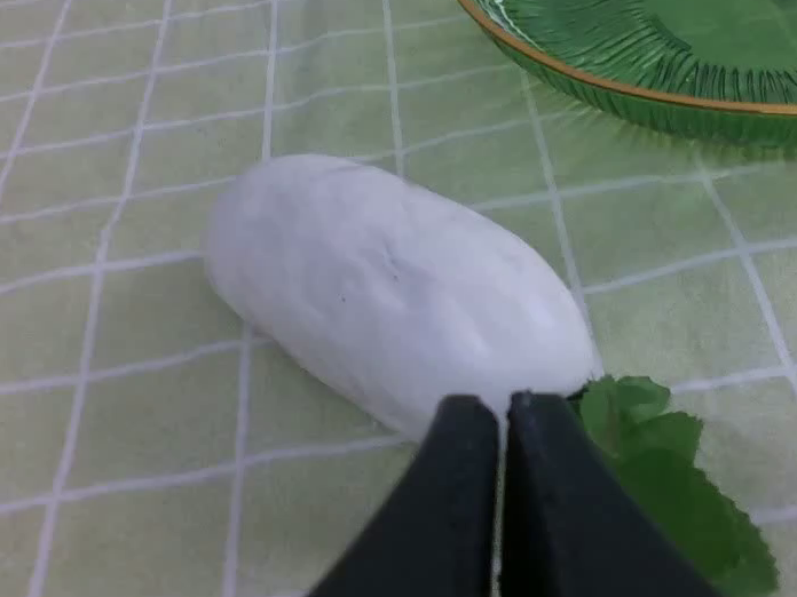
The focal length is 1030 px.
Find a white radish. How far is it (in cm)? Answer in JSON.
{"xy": [405, 297], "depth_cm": 23.6}
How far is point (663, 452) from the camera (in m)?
0.223
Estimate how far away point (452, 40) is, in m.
0.397
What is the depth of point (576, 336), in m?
0.241
